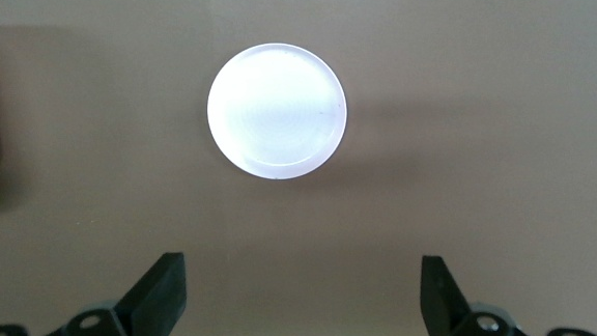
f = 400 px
does the plate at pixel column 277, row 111 fall within 20 in of gripper tips
Reply YES or NO.

YES

